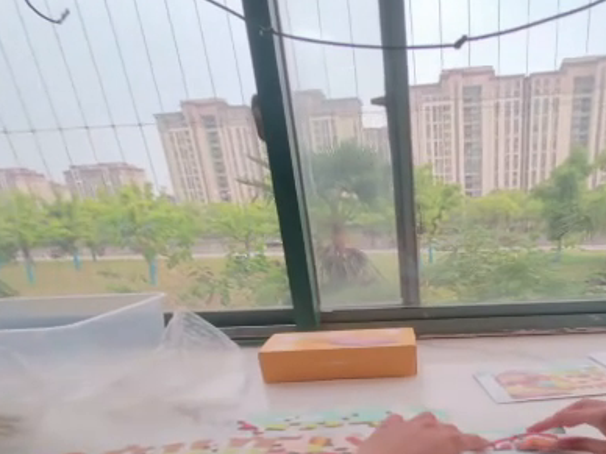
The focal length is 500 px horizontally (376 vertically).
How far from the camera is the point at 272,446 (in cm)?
46.5

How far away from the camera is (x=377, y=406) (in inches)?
21.62

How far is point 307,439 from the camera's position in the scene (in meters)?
0.475

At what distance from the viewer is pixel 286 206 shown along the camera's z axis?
0.886 metres

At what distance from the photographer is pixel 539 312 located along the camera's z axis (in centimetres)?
87.6

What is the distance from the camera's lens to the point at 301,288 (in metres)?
0.887

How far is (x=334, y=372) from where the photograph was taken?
25.56 inches

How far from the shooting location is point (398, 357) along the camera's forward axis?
2.131 ft
